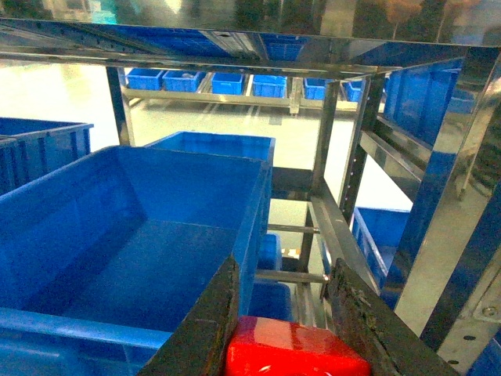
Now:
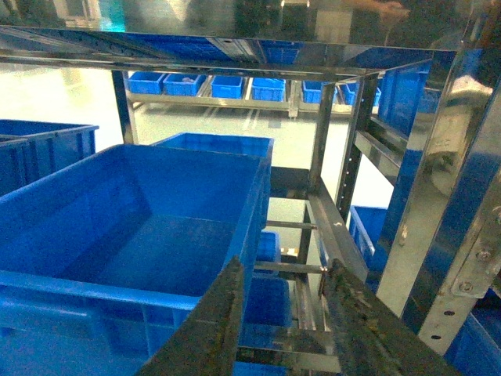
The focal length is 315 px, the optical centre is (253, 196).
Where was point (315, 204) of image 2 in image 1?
[317, 206]
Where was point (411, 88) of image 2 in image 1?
[420, 85]
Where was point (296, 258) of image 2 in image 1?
[297, 260]
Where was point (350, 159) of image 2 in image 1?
[354, 160]
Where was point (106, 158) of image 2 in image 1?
[96, 161]
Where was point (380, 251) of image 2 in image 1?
[396, 272]
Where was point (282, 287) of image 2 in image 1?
[283, 293]
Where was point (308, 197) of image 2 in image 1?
[311, 199]
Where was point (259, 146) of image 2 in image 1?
[260, 147]
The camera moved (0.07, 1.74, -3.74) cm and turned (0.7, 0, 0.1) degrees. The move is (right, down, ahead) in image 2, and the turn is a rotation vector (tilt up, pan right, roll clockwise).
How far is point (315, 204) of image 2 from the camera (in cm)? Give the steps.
Match in image 1: (317, 206)
Lens distortion: small
Without the rotation = (317, 206) rotated by (-0.7, 0, -0.1) degrees = (317, 210)
Parallax in y = 210 − 204 = 6 px, too small to triangulate
Estimated depth ≈ 95.2 cm
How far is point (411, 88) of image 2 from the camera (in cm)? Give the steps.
Match in image 1: (420, 85)
Lens distortion: small
Without the rotation = (420, 85) rotated by (-0.7, 0, -0.1) degrees = (419, 89)
Parallax in x = 419 − 411 = 8 px, too small to triangulate
Estimated depth ≈ 81.0 cm
